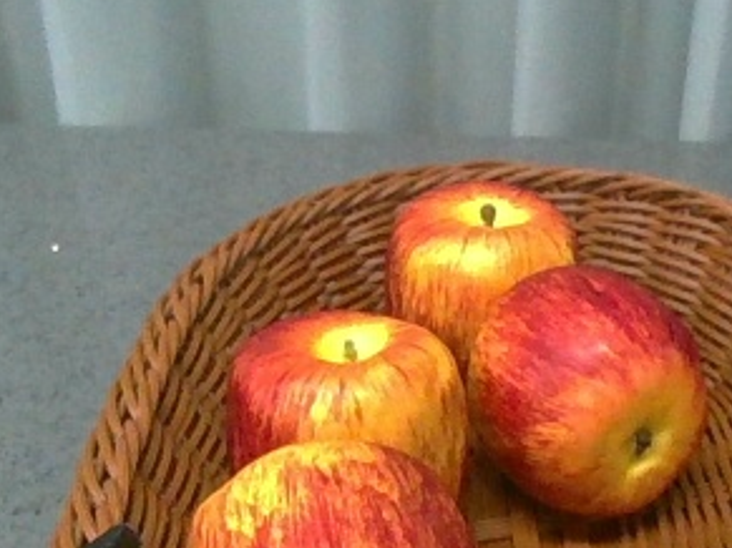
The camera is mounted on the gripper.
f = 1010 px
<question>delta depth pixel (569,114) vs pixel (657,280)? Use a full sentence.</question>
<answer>In this image, pixel (569,114) is behind pixel (657,280) by roughly 27.3 centimeters.</answer>
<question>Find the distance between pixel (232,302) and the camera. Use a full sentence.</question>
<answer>From the look of it, pixel (232,302) is 35.0 centimeters from the camera.</answer>
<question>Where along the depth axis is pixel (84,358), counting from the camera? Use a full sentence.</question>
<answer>Looking through the camera, pixel (84,358) is about 42.3 centimeters away.</answer>
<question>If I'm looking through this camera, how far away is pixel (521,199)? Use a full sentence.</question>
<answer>The z-distance from the camera to pixel (521,199) is 35.5 centimeters.</answer>
